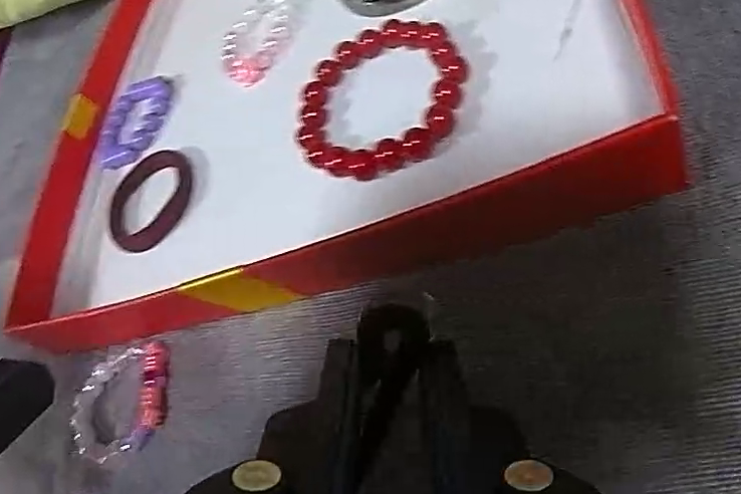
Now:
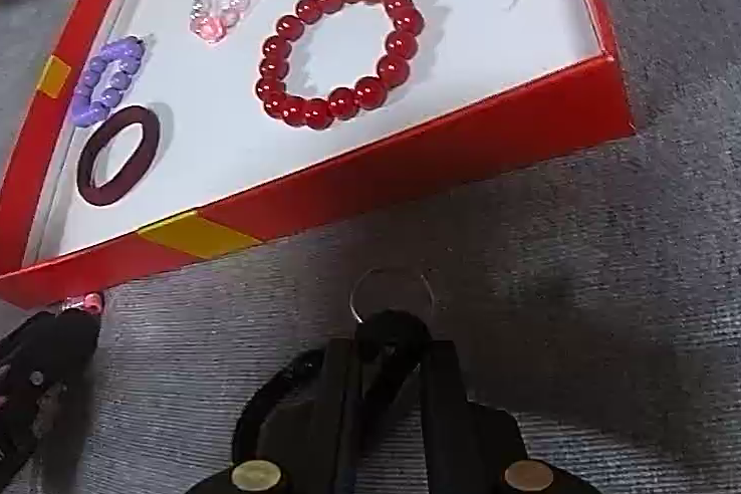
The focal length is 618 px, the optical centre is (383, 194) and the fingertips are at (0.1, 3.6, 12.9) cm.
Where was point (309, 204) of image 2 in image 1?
[358, 262]
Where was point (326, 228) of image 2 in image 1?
[373, 285]
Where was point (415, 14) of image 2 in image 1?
[460, 61]
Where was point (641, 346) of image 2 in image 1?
[699, 407]
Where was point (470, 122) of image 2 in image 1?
[532, 182]
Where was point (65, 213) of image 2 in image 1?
[96, 258]
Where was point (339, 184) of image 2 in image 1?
[391, 243]
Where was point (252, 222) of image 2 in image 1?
[299, 280]
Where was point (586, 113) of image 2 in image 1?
[647, 170]
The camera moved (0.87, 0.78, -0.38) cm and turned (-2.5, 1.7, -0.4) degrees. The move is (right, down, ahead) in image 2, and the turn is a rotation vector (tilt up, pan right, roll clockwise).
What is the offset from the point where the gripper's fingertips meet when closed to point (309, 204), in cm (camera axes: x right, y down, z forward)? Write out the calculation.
Match in image 1: (358, 262)
Lens distortion: small
Without the rotation = (358, 262) rotated by (2.5, -1.7, 0.4) degrees = (339, 235)
Shift in y = 235 − 204 = 31 px
Pixels from centre = 235 − 194 = 41 px
Depth = (focal length × move down − pixels from centre × move ahead) ÷ shift = (618 × 0.78 − 41 × (-0.38)) ÷ 31 = (482.04 − (-15.58)) ÷ 31 = 497.62 ÷ 31 = 16.1 cm
Right of the camera = (x − centre x) × depth ÷ focal length = (309 − 383) × 16.1 ÷ 618 = -1.9 cm
Down from the camera = (y − centre y) × depth ÷ focal length = (204 − 194) × 16.1 ÷ 618 = 0.3 cm
From the fingertips = (right, down, depth) − fingertips = (-1.9, 0.3, 16.1) − (0.1, 3.6, 12.9) = (-2.0, -3.3, 3.2) cm
Between the fingers? no
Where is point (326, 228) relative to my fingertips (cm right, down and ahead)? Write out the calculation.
Match in image 1: (373, 285)
Lens distortion: small
Without the rotation = (373, 285) rotated by (2.5, -1.7, 0.4) degrees = (354, 258)
Shift in y = 258 − 228 = 30 px
Pixels from centre = 258 − 194 = 64 px
Depth = (focal length × move down − pixels from centre × move ahead) ÷ shift = (618 × 0.78 − 64 × (-0.38)) ÷ 30 = (482.04 − (-24.32)) ÷ 30 = 506.36 ÷ 30 = 16.9 cm
Right of the camera = (x − centre x) × depth ÷ focal length = (326 − 383) × 16.9 ÷ 618 = -1.6 cm
Down from the camera = (y − centre y) × depth ÷ focal length = (228 − 194) × 16.9 ÷ 618 = 0.9 cm
From the fingertips = (right, down, depth) − fingertips = (-1.6, 0.9, 16.9) − (0.1, 3.6, 12.9) = (-1.7, -2.7, 4.0) cm
Between the fingers? no
